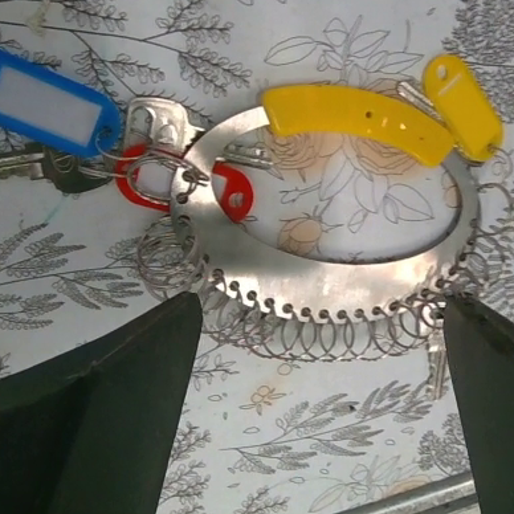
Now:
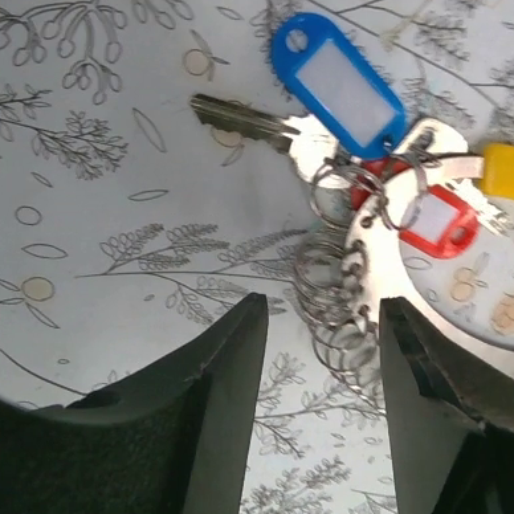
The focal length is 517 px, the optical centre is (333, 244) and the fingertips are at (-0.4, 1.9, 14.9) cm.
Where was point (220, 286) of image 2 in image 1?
out of view
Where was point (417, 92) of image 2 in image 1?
[91, 63]
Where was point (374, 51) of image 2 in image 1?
[27, 40]
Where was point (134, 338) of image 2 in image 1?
out of view
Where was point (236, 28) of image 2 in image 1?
out of view
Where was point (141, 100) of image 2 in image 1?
out of view
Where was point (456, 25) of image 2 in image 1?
out of view
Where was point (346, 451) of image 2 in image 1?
[194, 414]
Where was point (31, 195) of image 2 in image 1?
out of view
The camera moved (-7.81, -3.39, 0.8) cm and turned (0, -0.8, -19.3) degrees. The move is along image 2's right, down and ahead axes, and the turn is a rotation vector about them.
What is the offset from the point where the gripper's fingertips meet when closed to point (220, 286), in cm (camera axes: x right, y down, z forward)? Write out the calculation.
Same point in image 1: out of view, so can't triangulate
Depth by eye ≈ 16.4 cm
Right of the camera = (x - centre x) × depth / focal length = (220 - 333) × 16.4 / 517 = -3.6 cm
Down from the camera = (y - centre y) × depth / focal length = (286 - 244) × 16.4 / 517 = 1.3 cm
Offset = (right, down, depth) - fingertips = (-3.6, 1.3, 16.4) - (-0.4, 1.9, 14.9) = (-3.2, -0.6, 1.5) cm
Between the fingers? maybe
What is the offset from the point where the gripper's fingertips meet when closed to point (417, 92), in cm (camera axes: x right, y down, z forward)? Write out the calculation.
Same point in image 1: (91, 63)
Lens distortion: small
Without the rotation = (91, 63) rotated by (0, 0.8, 19.3) degrees = (172, -4)
Disparity in x = 172 - 417 = -245 px
Pixels from centre = 172 - 333 = -161 px
Depth = (focal length × move right - pixels from centre × move ahead) / disparity = (517 × (-7.81) - (-161) × 0.8) / (-245) = (-4037.77 - (-128.8)) / (-245) = -3908.97 / (-245) = 16.0 cm
Right of the camera = (x - centre x) × depth / focal length = (417 - 333) × 16.0 / 517 = 2.6 cm
Down from the camera = (y - centre y) × depth / focal length = (92 - 244) × 16.0 / 517 = -4.7 cm
Offset = (right, down, depth) - fingertips = (2.6, -4.7, 16.0) - (-0.4, 1.9, 14.9) = (3.0, -6.6, 1.1) cm
Between the fingers? no
